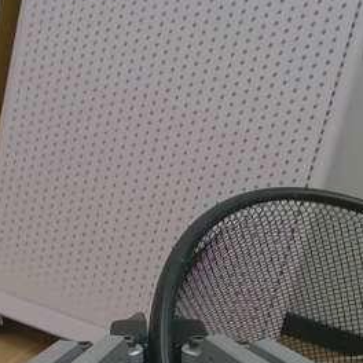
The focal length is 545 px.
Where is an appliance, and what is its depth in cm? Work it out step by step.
Location: (195, 87)
Edges: (13, 59), (340, 121)
Apparent span = √((340 - 13)² + (121 - 59)²) = 333 px
True span ≈ 54.4 cm
Depth = focal length · true span / apparent span = 545 · 54.4 / 333 = 89.0 cm
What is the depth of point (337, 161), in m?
1.28
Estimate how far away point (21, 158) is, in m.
0.96
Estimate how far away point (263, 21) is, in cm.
79.9
